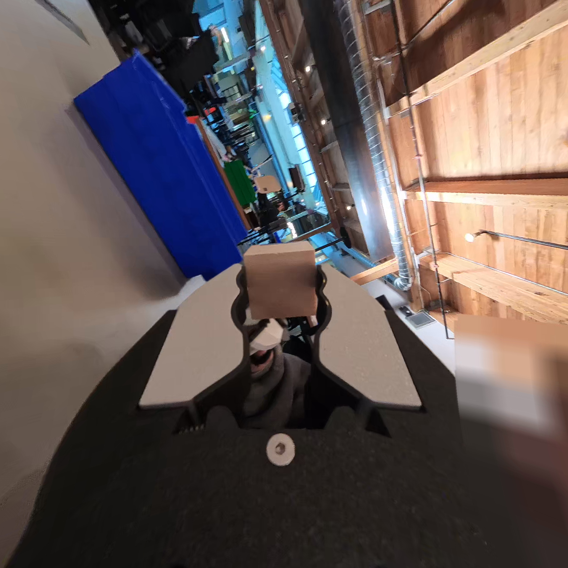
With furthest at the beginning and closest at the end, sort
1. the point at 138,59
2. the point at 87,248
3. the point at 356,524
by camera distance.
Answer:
the point at 138,59
the point at 87,248
the point at 356,524

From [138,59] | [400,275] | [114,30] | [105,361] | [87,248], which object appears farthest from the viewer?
[400,275]

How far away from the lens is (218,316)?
0.294 ft

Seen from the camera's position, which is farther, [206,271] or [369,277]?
[369,277]

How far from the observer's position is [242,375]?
70 mm

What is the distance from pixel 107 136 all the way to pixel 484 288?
4054 millimetres

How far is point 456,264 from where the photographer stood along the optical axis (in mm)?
3757

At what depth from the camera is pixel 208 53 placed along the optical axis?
180.9 cm

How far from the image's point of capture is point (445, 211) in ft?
12.088

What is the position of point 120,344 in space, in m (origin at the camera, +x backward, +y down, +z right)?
(-0.214, 0.055, -0.147)

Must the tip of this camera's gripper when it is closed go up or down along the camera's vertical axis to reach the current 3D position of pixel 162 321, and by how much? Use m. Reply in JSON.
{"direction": "down", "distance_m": 0.023}

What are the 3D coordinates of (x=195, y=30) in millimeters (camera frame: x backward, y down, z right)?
(-2606, -2768, -969)

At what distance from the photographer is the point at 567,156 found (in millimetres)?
2103

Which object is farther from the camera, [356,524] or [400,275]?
[400,275]

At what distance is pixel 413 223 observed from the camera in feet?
14.145

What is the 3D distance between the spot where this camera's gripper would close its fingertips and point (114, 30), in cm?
424.9

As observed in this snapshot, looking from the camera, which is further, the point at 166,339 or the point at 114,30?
the point at 114,30

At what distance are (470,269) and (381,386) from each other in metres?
4.427

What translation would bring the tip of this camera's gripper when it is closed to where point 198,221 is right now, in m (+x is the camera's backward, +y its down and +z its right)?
(-0.214, -0.085, -0.127)

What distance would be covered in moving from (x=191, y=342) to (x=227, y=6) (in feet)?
24.688

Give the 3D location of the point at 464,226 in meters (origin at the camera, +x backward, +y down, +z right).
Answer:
(-3.470, -0.842, 2.630)

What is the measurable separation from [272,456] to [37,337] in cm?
18.9

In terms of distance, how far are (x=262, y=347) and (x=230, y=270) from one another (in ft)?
0.415

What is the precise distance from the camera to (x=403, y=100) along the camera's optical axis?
10.210 feet

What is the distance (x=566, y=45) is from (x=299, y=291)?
326.3 centimetres

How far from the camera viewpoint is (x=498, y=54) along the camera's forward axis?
6.457ft

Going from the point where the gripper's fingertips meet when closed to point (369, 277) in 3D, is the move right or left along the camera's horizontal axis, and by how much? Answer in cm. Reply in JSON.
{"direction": "right", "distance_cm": 160.9}
